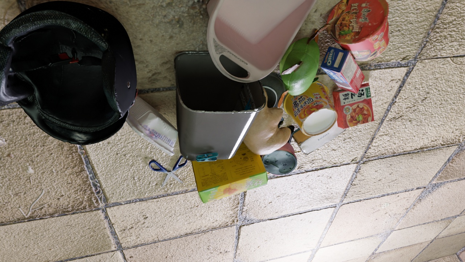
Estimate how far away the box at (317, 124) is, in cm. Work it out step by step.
Edges: (295, 140), (337, 115)
Real size ≈ 15.8 cm
Size in pixels = √((337 − 295)² + (140 − 115)²) = 49 px
Focal length ≈ 330 px
Distance from the camera = focal length × real size ÷ size in pixels = 330 × 15.8 ÷ 49 = 106.4 cm
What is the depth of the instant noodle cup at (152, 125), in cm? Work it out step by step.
Edges: (130, 108), (175, 143)
Real size ≈ 14.2 cm
Size in pixels = √((175 − 130)² + (143 − 108)²) = 57 px
Distance from the camera = focal length × real size ÷ size in pixels = 330 × 14.2 ÷ 57 = 82.2 cm
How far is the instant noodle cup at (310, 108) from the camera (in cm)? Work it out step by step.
Edges: (304, 92), (323, 132)
Real size ≈ 13.1 cm
Size in pixels = √((323 − 304)² + (132 − 92)²) = 44 px
Distance from the camera = focal length × real size ÷ size in pixels = 330 × 13.1 ÷ 44 = 98.2 cm
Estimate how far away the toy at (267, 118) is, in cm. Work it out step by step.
Edges: (266, 91), (246, 145)
Real size ≈ 16.2 cm
Size in pixels = √((266 − 246)² + (145 − 91)²) = 58 px
Distance from the camera = focal length × real size ÷ size in pixels = 330 × 16.2 ÷ 58 = 92.2 cm
